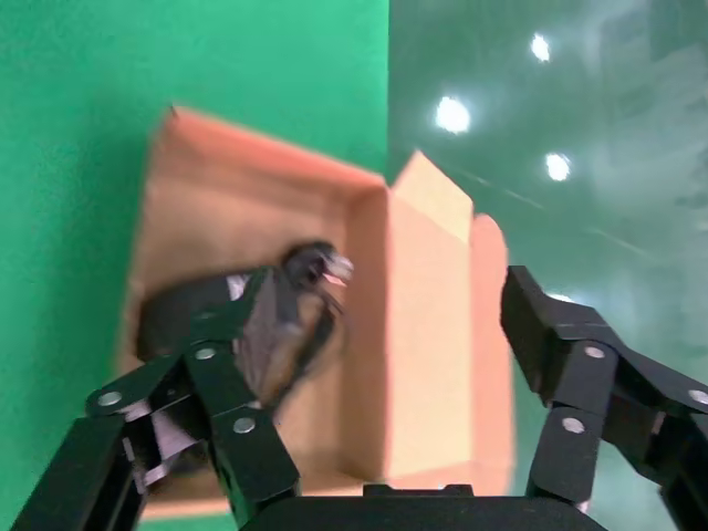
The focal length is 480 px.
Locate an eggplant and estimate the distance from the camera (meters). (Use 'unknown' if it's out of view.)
unknown
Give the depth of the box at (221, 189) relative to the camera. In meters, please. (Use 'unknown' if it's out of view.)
0.353 m
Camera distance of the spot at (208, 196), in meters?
0.346 m
